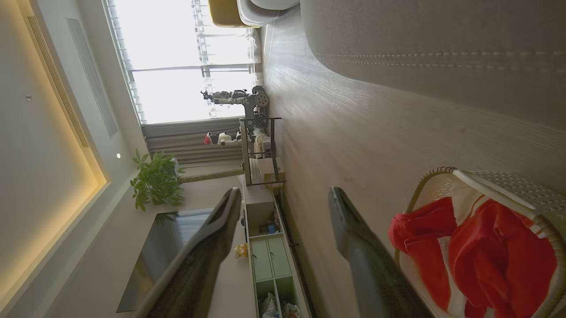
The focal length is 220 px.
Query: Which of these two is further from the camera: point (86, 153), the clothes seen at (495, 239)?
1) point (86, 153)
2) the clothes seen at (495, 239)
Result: 1
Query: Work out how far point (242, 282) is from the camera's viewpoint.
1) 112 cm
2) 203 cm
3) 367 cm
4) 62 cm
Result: 2
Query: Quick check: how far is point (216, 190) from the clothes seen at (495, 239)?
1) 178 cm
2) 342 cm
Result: 2
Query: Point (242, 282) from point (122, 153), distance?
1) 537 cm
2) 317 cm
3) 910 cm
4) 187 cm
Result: 2
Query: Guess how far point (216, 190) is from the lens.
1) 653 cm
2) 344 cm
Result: 2
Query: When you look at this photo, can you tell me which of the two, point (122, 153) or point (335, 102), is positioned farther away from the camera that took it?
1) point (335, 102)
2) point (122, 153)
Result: 2
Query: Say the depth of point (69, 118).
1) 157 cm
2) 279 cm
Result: 2
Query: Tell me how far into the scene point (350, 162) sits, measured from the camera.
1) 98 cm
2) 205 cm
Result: 1
